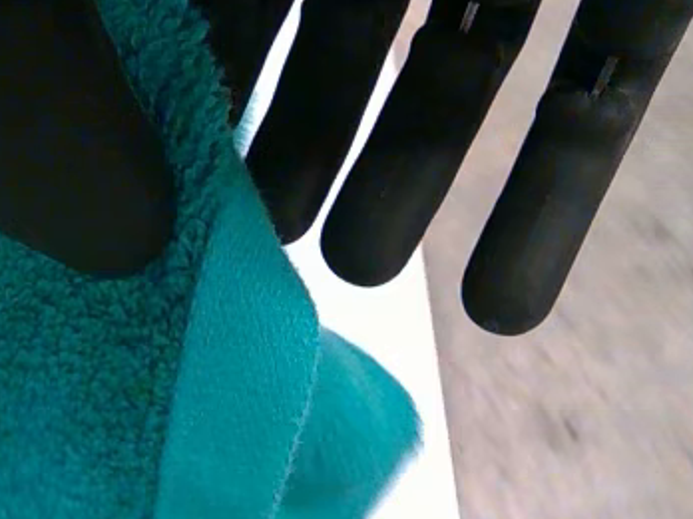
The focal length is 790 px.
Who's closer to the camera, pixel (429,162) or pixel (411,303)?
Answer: Pixel (429,162)
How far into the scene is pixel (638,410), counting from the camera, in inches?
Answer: Roughly 18.9 inches
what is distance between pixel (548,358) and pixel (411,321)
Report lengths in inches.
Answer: Roughly 3.5 inches
